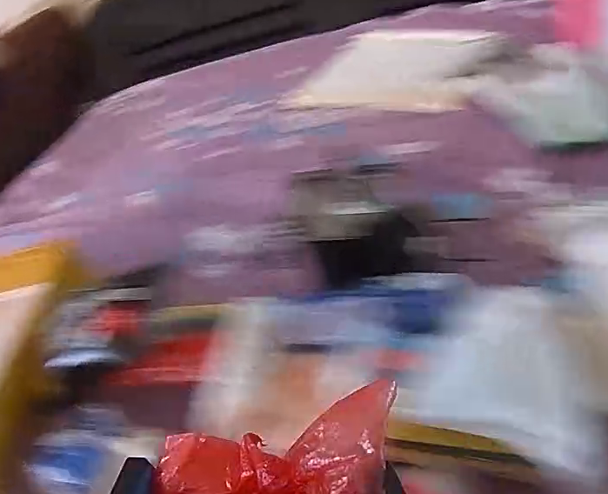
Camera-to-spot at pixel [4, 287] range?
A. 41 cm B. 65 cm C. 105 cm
A
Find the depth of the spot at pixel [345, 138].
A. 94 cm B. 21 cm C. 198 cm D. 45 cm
D
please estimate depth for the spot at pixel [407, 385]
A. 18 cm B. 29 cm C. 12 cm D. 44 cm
A
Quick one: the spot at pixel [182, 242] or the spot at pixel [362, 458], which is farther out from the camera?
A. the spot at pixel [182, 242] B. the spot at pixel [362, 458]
A
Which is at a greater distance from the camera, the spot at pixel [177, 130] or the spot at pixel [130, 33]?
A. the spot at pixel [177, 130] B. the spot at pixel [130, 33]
B
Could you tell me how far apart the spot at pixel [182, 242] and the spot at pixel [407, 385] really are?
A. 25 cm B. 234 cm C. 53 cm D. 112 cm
A
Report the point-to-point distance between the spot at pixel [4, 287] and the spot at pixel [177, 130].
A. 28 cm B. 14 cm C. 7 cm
A
